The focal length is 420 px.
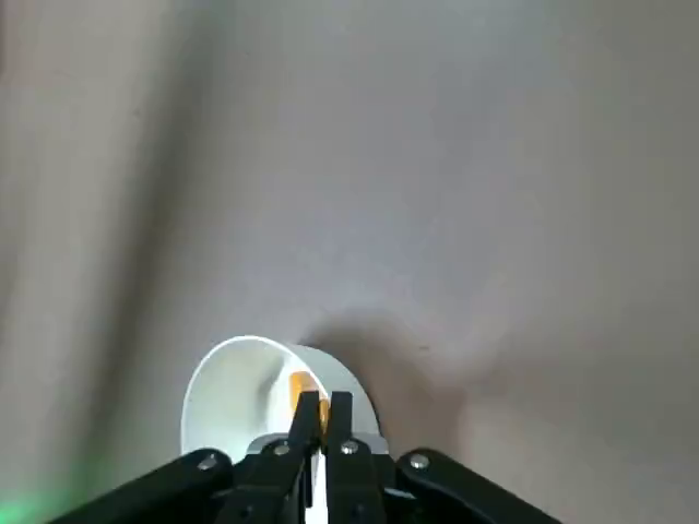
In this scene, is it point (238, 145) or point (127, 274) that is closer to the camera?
point (238, 145)

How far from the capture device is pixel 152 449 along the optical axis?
1.096 ft

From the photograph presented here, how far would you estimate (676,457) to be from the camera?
0.502 ft

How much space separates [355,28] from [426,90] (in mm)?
64

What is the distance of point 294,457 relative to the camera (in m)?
0.105

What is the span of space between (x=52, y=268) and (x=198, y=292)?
249 mm

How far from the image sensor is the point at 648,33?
0.162 m

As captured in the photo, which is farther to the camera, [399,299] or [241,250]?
[241,250]

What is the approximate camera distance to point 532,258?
0.600ft

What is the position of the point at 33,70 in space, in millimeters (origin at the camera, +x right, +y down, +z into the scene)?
(-376, -229, 498)

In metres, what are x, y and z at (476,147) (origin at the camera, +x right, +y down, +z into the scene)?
(0.059, -0.055, 0.198)

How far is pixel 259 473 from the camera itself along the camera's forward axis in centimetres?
9.7

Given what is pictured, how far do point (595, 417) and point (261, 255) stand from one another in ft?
0.655

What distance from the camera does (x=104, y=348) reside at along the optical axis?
1.250 ft

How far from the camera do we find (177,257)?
12.78 inches

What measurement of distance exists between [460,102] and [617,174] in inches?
3.05

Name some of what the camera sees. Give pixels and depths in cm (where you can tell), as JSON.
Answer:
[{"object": "bowl", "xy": [253, 399], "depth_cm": 25.2}, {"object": "oil brush", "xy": [303, 384]}]

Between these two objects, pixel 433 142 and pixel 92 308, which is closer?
pixel 433 142
